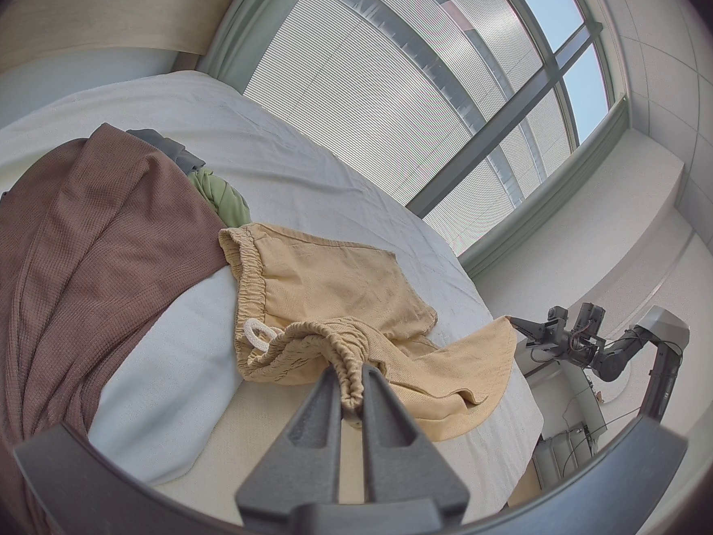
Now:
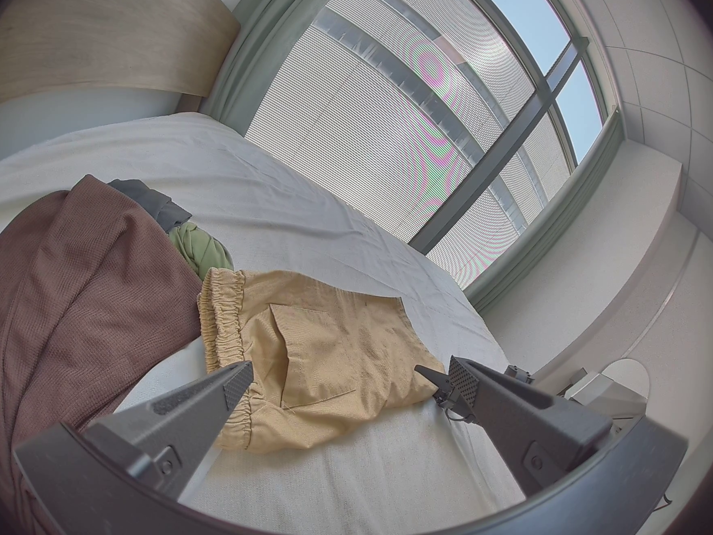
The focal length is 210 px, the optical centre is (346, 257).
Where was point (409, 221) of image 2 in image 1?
[405, 187]
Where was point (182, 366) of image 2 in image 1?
[212, 294]
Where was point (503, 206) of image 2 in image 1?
[502, 178]
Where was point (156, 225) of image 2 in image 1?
[176, 167]
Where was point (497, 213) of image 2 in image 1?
[494, 185]
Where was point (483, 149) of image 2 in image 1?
[485, 118]
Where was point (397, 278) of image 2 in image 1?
[395, 236]
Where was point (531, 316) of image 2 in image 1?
[520, 286]
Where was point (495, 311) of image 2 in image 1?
[486, 280]
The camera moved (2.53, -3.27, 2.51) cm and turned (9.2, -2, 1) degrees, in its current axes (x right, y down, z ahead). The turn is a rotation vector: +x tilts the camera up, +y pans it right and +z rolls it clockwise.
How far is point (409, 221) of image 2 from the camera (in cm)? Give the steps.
Match in image 1: (405, 187)
Lens distortion: small
With the camera's turn undone = (405, 187) rotated by (-9.2, 2, -1) degrees = (410, 221)
Parallax in x = 410 - 409 = 1 px, too small to triangulate
Depth by eye ≈ 145.1 cm
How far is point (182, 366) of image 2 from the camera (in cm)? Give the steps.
Match in image 1: (212, 294)
Lens distortion: too large to triangulate
Depth by eye ≈ 14.3 cm
